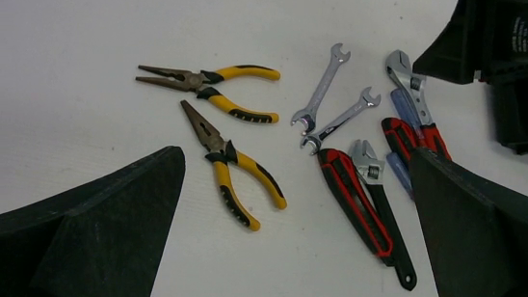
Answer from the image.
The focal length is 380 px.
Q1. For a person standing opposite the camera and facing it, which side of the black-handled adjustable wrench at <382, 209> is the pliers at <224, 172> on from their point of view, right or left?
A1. right

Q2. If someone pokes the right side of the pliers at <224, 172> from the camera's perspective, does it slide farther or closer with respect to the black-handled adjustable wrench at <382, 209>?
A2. farther

